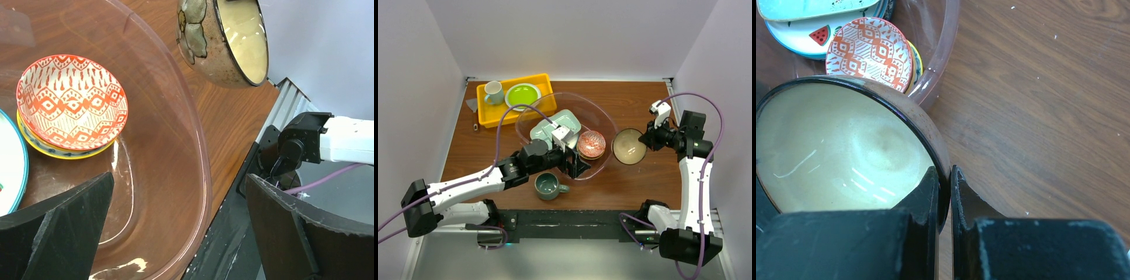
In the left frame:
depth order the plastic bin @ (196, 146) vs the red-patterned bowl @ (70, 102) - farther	The red-patterned bowl
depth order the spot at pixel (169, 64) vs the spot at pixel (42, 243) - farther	The spot at pixel (169, 64)
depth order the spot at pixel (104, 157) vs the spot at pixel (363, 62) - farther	The spot at pixel (363, 62)
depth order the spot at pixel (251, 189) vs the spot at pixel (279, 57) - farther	The spot at pixel (279, 57)
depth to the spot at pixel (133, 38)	27.5 centimeters
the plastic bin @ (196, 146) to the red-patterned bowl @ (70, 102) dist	18.6 centimeters
